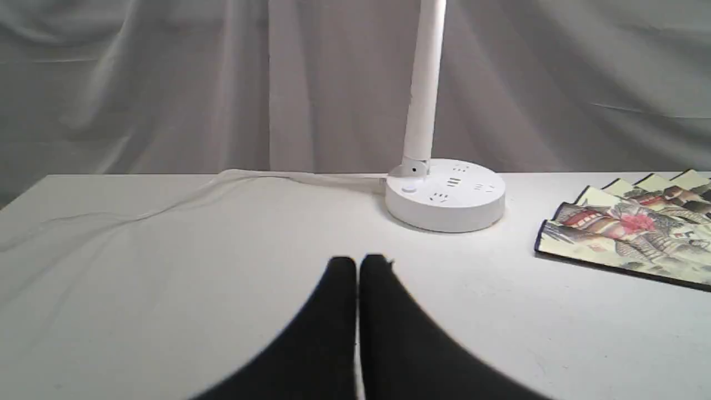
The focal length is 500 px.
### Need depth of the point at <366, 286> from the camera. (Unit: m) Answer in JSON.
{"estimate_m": 0.10}

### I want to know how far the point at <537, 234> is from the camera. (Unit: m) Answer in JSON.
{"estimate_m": 0.55}

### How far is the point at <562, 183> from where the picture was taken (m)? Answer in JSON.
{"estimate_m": 0.68}

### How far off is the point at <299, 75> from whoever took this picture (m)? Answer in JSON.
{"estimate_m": 1.41}

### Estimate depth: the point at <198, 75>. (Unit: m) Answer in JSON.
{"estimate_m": 1.42}

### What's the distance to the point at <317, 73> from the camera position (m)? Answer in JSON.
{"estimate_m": 1.40}

